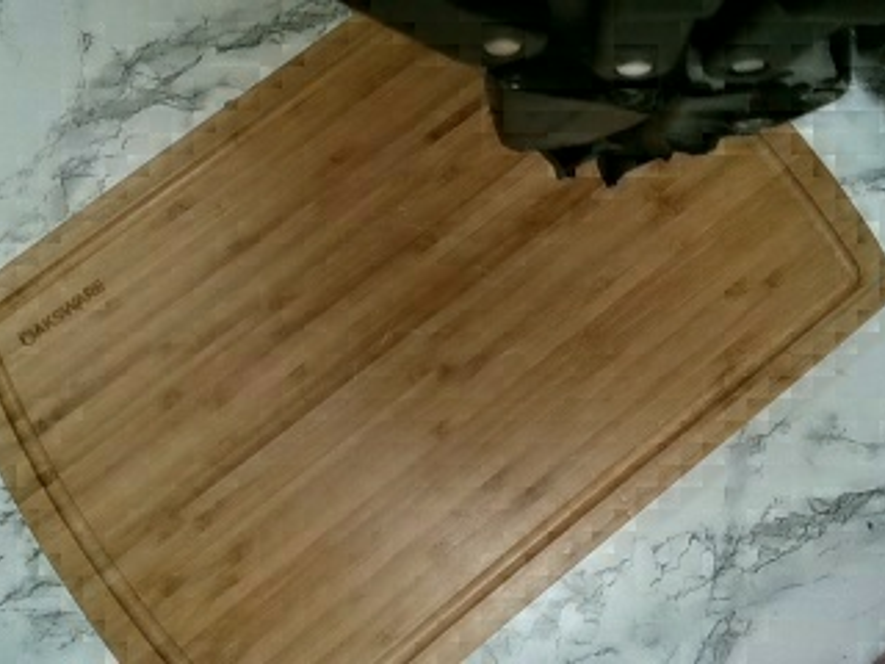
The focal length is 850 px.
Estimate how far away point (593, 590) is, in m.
0.407
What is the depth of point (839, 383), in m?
0.428
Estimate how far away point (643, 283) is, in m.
0.429
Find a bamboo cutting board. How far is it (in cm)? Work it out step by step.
Location: (394, 374)
Edge pixels: (241, 97), (578, 560)
Size in the image = √((578 − 241)² + (560 − 97)²) = 573 px
True size ≈ 29.6 cm
Depth = focal length × true size ÷ size in the image = 850 × 29.6 ÷ 573 = 43.9 cm
